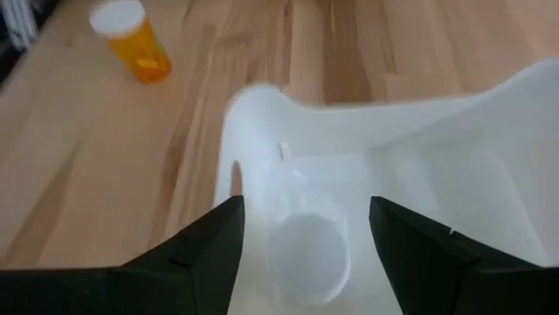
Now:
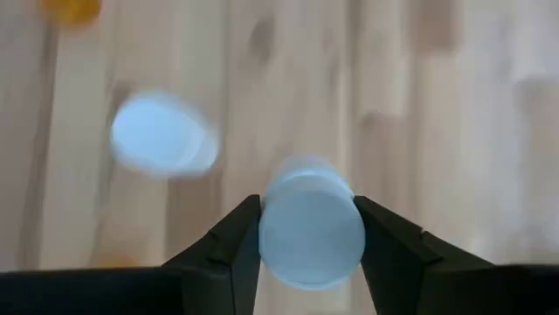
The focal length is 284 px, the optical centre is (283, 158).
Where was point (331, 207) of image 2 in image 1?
moved
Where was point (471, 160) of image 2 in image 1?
out of view
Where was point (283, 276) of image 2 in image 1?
moved
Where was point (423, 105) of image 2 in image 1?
out of view
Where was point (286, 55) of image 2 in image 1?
out of view
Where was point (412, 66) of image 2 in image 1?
out of view
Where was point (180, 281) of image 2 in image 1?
on the gripper
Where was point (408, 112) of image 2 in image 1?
out of view
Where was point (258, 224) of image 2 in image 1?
on the gripper
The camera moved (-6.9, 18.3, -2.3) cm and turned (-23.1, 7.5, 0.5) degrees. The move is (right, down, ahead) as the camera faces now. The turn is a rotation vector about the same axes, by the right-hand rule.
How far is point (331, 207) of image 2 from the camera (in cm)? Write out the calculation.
Same point in image 1: it moved, so can't triangulate
Depth by eye ≈ 9.1 cm
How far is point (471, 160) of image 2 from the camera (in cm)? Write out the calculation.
Same point in image 1: out of view, so can't triangulate
Depth by eye ≈ 21.1 cm
